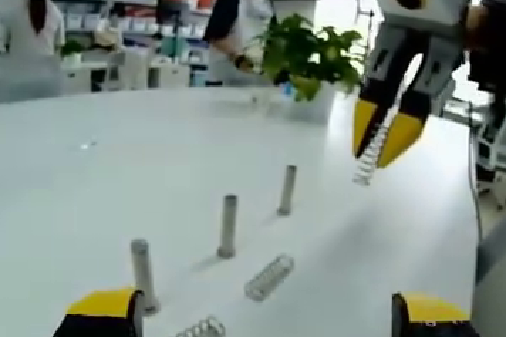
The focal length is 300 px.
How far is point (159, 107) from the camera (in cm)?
87.4
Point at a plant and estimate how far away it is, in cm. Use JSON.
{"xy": [311, 57], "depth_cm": 86.9}
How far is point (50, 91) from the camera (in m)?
0.904
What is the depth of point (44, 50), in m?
1.650
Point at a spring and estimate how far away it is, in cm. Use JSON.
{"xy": [257, 289], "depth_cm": 21.9}
